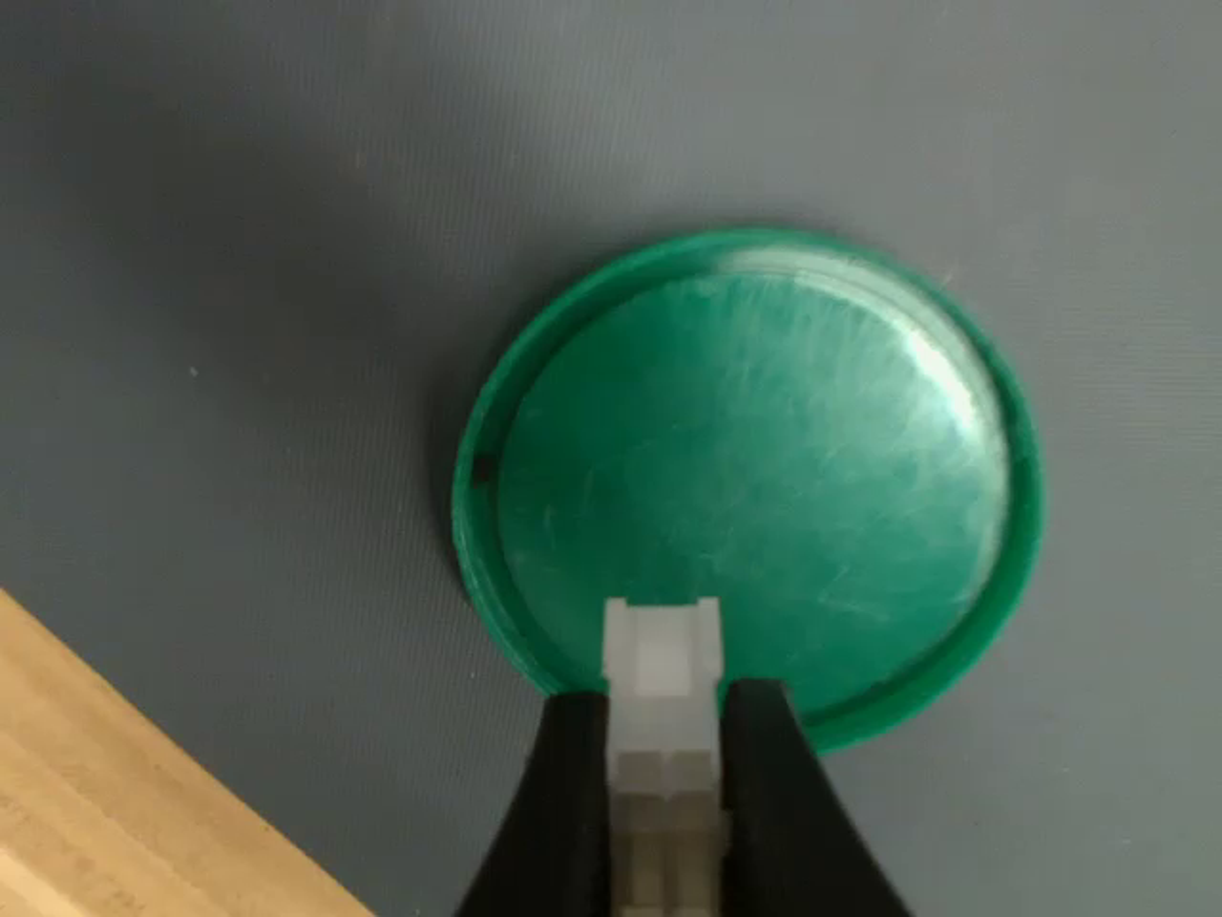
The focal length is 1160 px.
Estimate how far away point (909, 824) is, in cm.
19.4
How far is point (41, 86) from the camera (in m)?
0.147
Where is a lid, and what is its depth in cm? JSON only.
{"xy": [757, 419], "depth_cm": 16.3}
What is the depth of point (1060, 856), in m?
0.197
